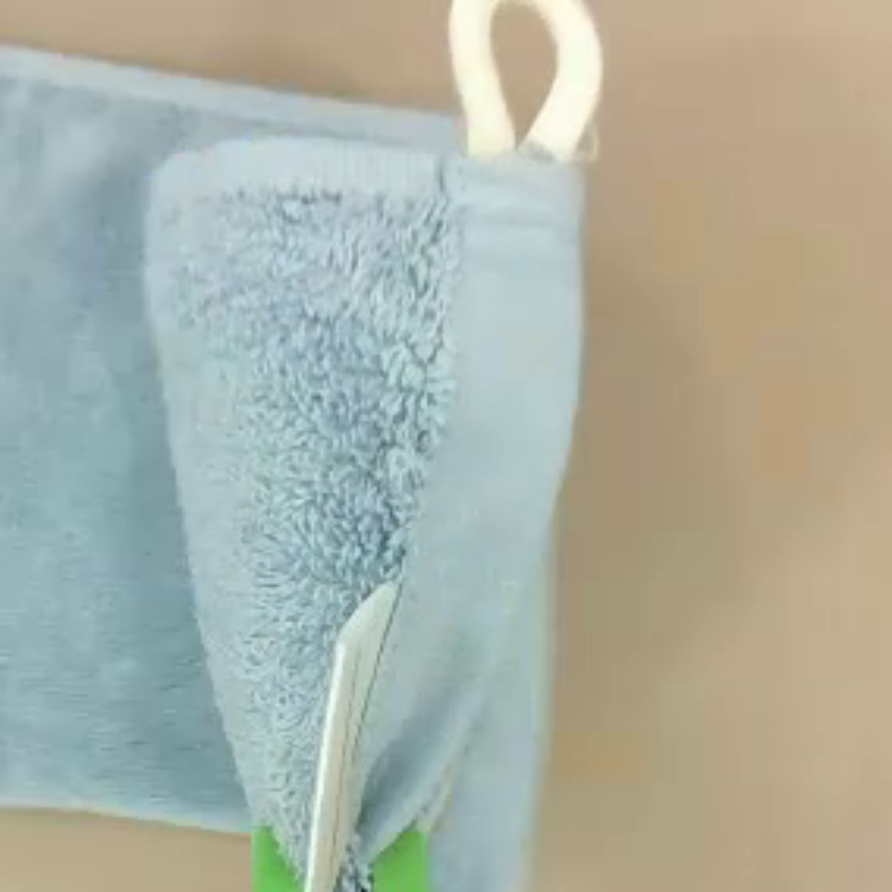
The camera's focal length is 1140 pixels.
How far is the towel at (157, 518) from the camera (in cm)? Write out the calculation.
Actual span ≈ 18.0 cm
Endpoints: (110, 813), (226, 87)
Apparent span = √((226 - 110)² + (813 - 87)²) = 735 px
Depth = focal length × actual span / apparent span = 1140 × 18.0 / 735 = 27.9 cm
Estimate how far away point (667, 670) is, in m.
0.290
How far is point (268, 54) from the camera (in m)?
0.248
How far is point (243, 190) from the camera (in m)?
0.127
